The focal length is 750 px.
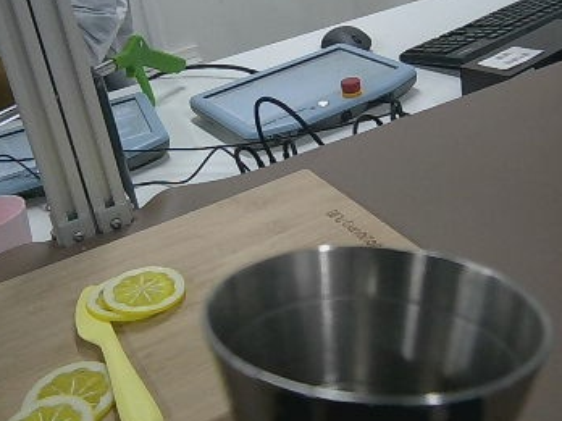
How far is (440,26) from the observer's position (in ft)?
4.476

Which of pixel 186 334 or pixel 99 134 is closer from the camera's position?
pixel 186 334

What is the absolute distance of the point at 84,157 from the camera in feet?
2.063

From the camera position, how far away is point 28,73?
58.4 cm

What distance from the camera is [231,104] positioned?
1.123 meters

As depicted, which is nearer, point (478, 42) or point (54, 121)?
point (54, 121)

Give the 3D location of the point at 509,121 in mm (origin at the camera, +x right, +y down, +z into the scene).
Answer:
(225, -88, 734)

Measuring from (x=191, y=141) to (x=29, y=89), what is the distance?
0.505 meters

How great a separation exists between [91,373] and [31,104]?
9.25 inches

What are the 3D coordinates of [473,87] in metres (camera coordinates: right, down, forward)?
(0.255, -0.162, 0.981)

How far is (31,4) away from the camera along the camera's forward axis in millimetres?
564

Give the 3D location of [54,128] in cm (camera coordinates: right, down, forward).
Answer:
(-18.4, -6.7, 60.9)

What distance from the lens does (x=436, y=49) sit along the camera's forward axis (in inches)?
46.98

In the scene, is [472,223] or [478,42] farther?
[478,42]

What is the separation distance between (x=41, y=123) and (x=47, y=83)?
34mm

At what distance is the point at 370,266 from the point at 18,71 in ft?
1.380

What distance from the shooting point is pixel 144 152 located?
1026 mm

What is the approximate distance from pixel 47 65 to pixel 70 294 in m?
0.180

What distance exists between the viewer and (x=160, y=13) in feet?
8.599

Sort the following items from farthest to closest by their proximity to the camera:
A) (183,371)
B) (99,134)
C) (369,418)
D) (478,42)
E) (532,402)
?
1. (478,42)
2. (99,134)
3. (183,371)
4. (532,402)
5. (369,418)

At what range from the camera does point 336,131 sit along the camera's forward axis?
1.022 meters

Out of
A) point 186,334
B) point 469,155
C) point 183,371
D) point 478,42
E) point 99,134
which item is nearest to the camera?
point 183,371

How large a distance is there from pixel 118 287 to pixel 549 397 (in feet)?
0.962
